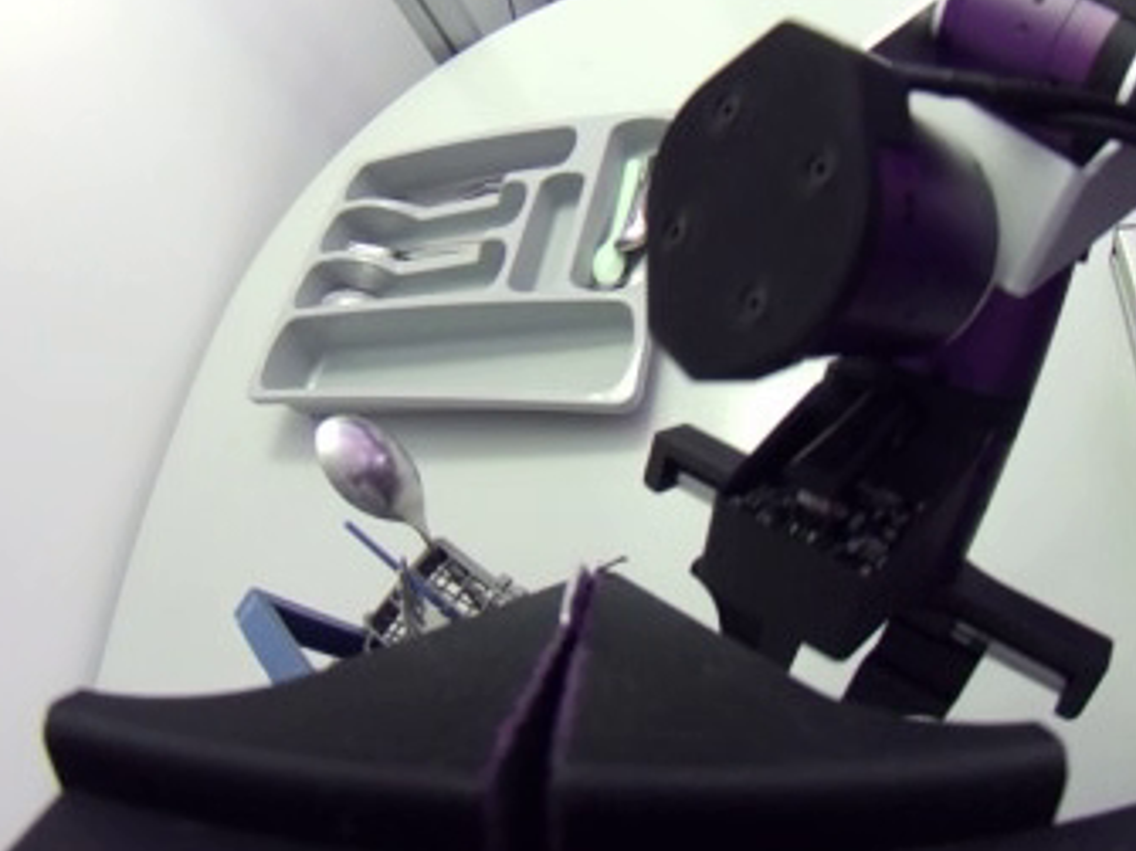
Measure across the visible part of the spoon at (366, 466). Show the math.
True span ≈ 7.1 cm
Opposite edges: (322, 422), (426, 526)
Span in the image = √((426 - 322)² + (526 - 422)²) = 147 px
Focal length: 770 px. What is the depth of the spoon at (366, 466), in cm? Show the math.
Depth = focal length × true span / span in the image = 770 × 7.1 / 147 = 37.2 cm
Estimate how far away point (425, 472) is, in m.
0.573
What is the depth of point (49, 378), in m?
0.618
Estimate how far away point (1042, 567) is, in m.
0.368
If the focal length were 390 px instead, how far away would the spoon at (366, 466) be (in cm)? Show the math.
Depth = focal length × true span / span in the image = 390 × 7.1 / 147 = 18.8 cm
